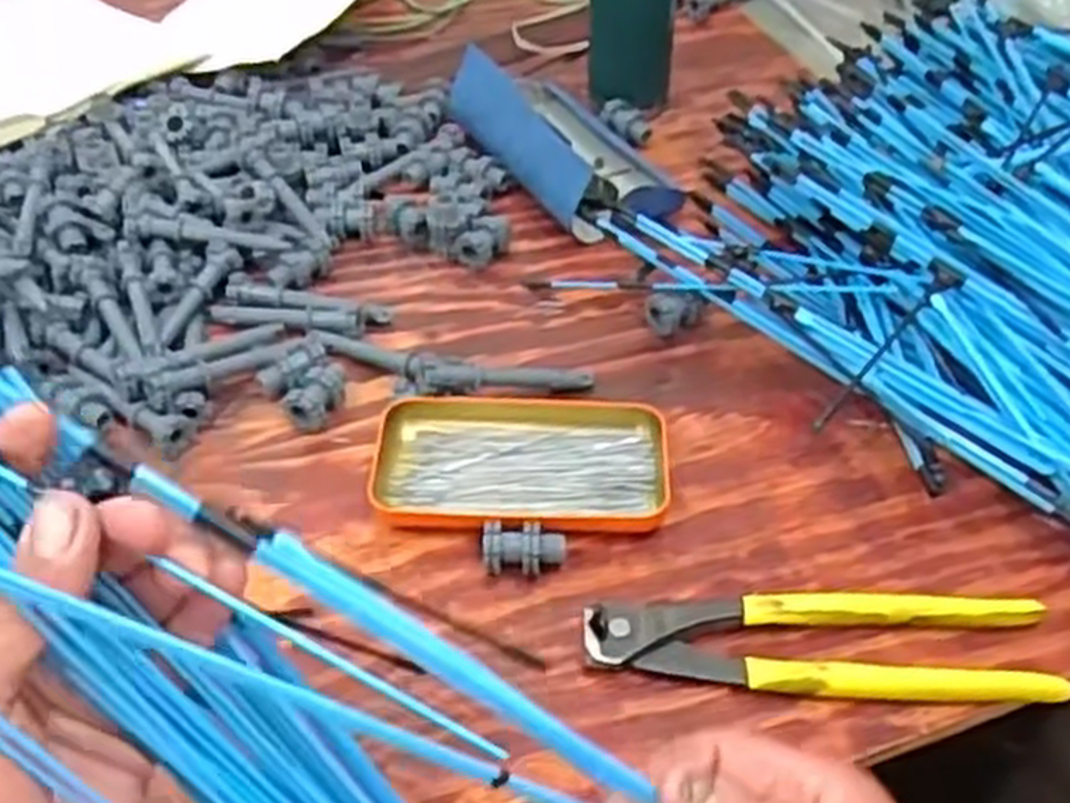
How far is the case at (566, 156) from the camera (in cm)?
72.9
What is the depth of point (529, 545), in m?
0.505
